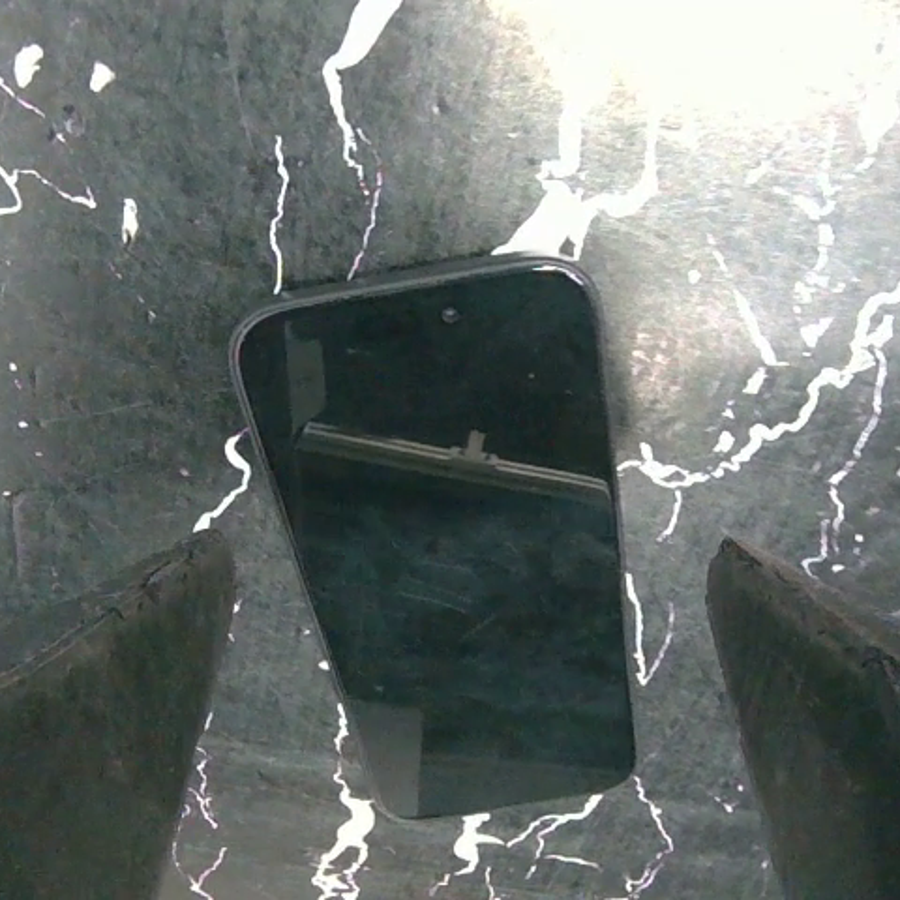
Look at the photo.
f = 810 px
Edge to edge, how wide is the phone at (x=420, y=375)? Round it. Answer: 7 cm
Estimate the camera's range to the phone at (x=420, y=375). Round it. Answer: 16 cm
